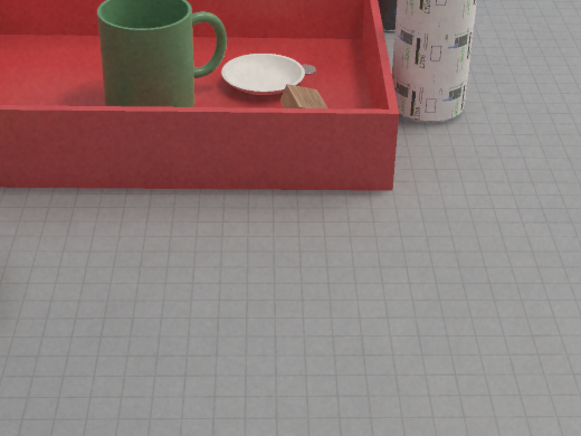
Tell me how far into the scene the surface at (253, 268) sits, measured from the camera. about 87.5 cm
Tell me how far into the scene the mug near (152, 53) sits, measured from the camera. about 100.9 cm
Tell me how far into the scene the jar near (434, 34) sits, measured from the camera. about 101.0 cm
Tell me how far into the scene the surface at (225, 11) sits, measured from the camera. about 119.1 cm
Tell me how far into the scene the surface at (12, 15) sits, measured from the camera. about 119.0 cm
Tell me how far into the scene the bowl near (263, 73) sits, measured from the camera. about 113.2 cm
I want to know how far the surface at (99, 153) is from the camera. about 94.6 cm
